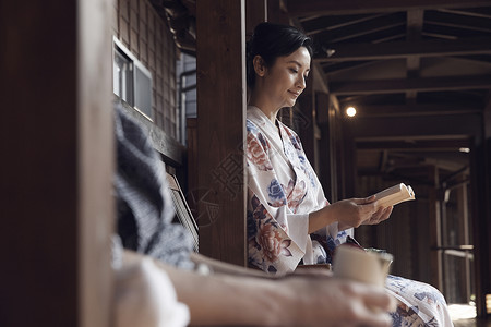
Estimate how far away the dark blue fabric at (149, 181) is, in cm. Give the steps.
Edge pixels: (116, 104), (177, 266)
Physical size ≈ 27.8 cm
Apparent size = √((177 - 116)² + (266 - 104)²) = 173 px
Focal length ≈ 740 px
Depth = focal length · physical size / apparent size = 740 · 27.8 / 173 = 118.9 cm
